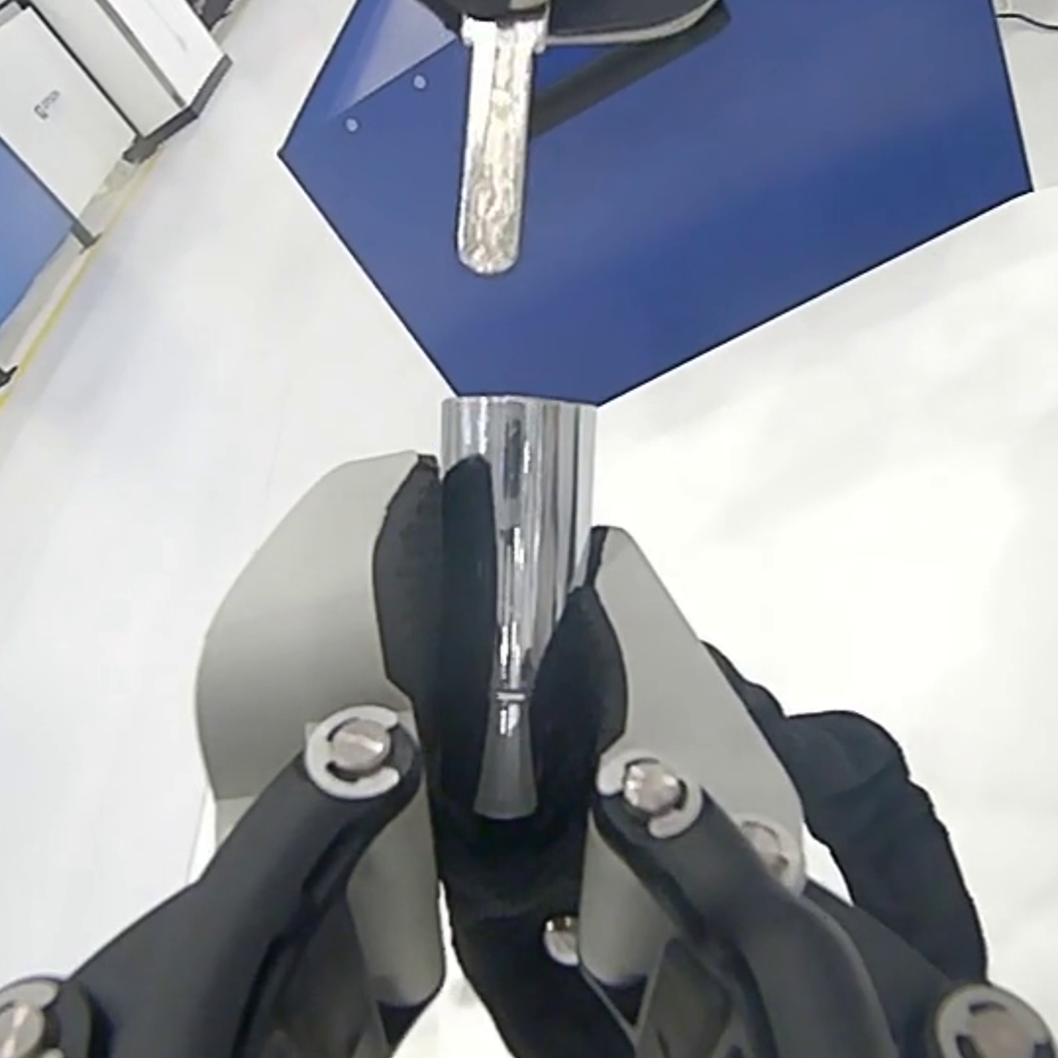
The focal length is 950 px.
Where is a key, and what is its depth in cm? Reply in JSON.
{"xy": [493, 159], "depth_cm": 11.3}
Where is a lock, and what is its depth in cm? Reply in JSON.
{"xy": [525, 460], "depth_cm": 10.9}
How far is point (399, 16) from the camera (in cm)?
79.5
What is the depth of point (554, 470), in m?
0.11
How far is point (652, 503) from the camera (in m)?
0.52
